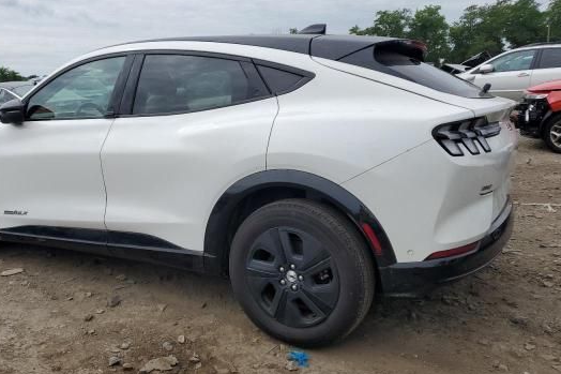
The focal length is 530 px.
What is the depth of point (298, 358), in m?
2.762
